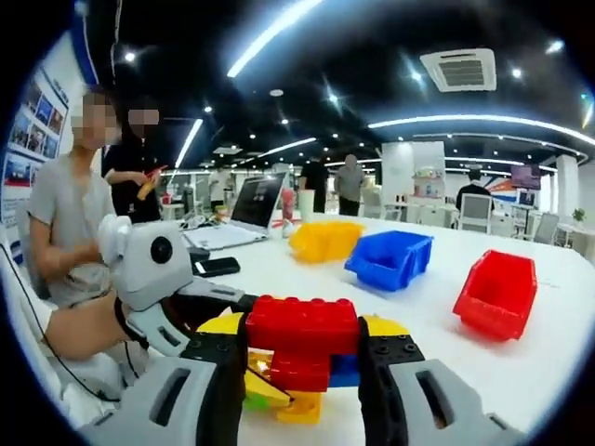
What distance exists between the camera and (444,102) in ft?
7.24

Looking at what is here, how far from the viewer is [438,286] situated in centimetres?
28.8

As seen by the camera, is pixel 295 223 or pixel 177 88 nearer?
pixel 295 223

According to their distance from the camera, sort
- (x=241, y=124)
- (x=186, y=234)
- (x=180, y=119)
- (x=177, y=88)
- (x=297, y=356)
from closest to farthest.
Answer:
(x=297, y=356)
(x=186, y=234)
(x=177, y=88)
(x=180, y=119)
(x=241, y=124)

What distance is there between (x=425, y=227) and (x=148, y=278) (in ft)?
3.52

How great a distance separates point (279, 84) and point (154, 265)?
332.0 centimetres

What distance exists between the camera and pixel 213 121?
11.835 feet

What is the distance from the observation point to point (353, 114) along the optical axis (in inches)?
136.78

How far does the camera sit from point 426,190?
10.737 feet

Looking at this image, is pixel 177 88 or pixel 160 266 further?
pixel 177 88

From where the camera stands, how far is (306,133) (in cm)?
457.4

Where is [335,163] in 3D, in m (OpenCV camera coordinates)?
(0.894, -1.627, 4.953)

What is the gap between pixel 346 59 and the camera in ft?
6.03

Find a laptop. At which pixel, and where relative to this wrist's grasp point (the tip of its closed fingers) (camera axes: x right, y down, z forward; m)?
(253, 206), offset (-0.208, -0.128, 0.659)

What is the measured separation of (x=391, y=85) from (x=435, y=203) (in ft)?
7.51

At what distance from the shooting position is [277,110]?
3.42 m

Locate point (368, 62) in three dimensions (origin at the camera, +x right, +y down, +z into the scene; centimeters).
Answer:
(89.8, -216.4, 182.8)

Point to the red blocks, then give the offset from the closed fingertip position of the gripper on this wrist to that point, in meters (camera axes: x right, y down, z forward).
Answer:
(302, 339), offset (-0.011, 0.004, -0.039)

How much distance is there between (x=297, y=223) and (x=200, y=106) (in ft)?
11.57
